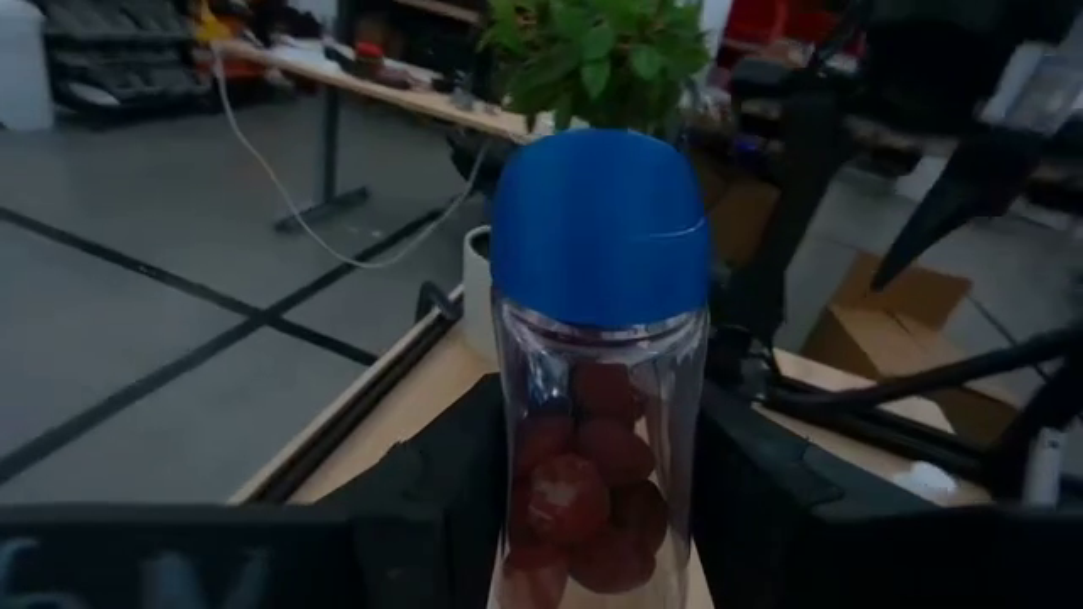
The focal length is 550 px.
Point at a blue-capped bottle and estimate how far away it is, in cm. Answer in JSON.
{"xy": [599, 256], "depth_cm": 7.9}
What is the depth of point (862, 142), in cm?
29.4
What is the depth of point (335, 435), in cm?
52.3
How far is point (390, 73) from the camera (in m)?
2.518
